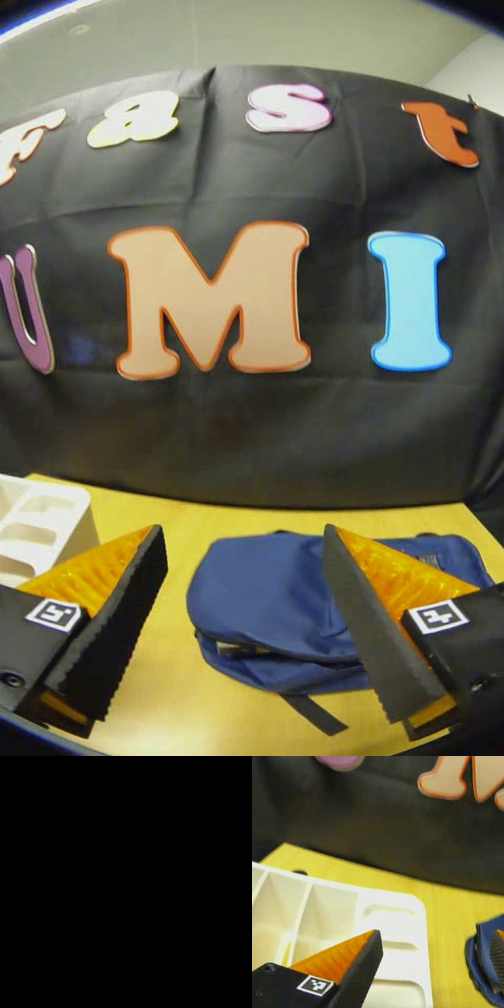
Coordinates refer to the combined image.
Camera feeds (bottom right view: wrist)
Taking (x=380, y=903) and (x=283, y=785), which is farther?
(x=283, y=785)

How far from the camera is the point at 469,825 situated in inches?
20.68

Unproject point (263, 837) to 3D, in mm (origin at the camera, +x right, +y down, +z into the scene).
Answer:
(-433, -154, 694)

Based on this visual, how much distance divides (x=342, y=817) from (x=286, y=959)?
456 mm

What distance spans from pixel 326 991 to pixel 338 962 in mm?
36

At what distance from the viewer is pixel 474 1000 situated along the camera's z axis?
1.225 ft

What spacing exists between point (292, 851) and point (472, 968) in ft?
2.22

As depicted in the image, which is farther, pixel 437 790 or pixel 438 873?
pixel 438 873

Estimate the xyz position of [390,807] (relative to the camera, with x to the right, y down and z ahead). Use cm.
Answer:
(2.7, -22.5, 54.4)

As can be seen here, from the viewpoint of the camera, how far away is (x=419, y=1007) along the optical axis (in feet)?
0.79

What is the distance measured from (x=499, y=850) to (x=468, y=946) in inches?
12.99

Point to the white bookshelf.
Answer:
[307, 924]

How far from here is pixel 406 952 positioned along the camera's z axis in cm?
30.1

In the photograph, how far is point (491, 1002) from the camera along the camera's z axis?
0.35 m

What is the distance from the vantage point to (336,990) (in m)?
0.09

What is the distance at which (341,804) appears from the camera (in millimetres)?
574

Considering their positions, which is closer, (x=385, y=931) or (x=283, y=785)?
(x=385, y=931)

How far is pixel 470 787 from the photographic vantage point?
1.422ft
